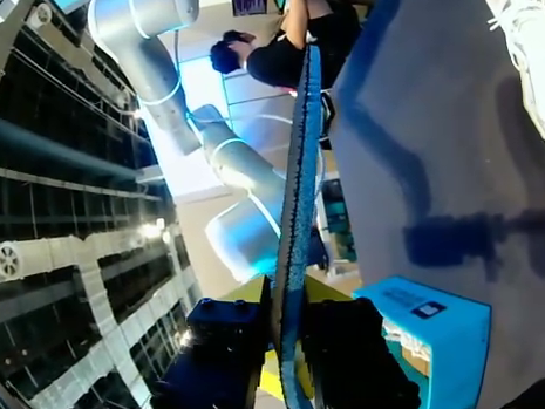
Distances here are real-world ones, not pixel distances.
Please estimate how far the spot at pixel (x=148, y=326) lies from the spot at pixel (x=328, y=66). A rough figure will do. I'd say 637 cm.
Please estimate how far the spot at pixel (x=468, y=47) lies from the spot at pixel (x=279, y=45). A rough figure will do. I'd say 103 cm.
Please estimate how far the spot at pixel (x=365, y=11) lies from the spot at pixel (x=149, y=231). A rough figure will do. I'd say 673 cm.
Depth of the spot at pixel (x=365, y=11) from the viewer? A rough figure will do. 117 cm from the camera.
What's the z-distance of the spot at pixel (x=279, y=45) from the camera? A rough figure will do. 104 cm, roughly.
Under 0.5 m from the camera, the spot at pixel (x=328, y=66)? no
